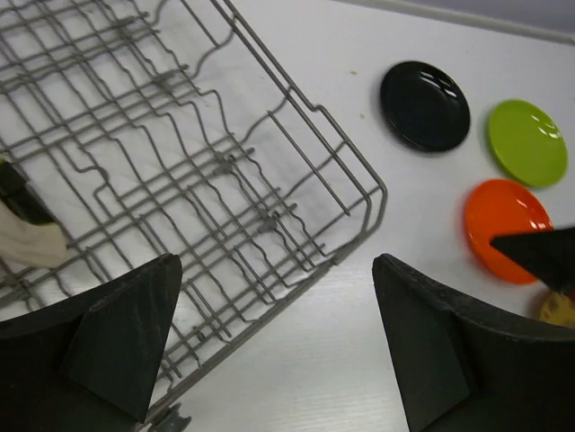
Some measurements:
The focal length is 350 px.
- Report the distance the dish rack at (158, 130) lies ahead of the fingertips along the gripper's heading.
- 24.8 cm along the approach axis.
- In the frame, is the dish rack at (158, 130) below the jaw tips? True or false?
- False.
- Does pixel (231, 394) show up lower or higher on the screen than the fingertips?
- Pixel (231, 394) is lower in the 2D image.
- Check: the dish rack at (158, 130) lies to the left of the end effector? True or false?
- true
